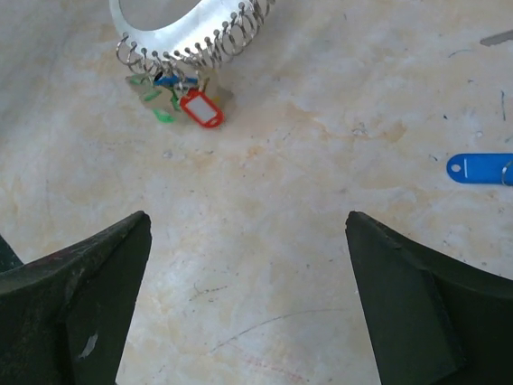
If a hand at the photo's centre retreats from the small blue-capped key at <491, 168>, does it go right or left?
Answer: left
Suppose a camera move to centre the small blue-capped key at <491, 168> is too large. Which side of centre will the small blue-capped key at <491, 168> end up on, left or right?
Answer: left
